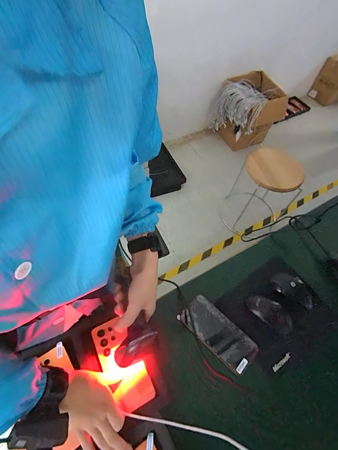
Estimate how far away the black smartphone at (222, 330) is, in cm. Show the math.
Edges: (189, 304), (250, 362)
Real size across the line of sight ≈ 18.9 cm
Size in pixels = √((250 - 189)² + (362 - 304)²) = 84 px
Focal length ≈ 240 px
Depth = focal length × real size / size in pixels = 240 × 18.9 / 84 = 54.0 cm
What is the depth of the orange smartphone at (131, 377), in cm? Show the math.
Edges: (95, 327), (142, 406)
Real size across the line of sight ≈ 18.8 cm
Size in pixels = √((142 - 95)² + (406 - 327)²) = 92 px
Depth = focal length × real size / size in pixels = 240 × 18.8 / 92 = 49.0 cm
